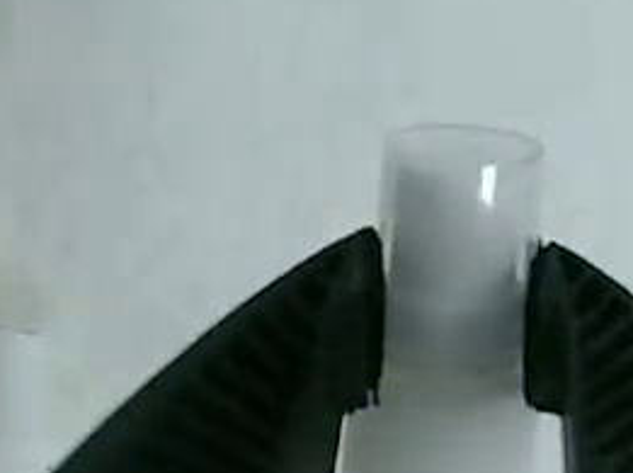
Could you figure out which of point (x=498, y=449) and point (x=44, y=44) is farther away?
point (x=44, y=44)
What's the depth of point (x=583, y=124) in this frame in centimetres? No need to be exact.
28 cm
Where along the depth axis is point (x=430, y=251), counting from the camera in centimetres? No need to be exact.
14 cm
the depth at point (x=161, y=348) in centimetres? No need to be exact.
26 cm
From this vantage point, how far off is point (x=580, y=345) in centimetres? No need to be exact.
12 cm
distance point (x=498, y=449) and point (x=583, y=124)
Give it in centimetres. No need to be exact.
16 cm
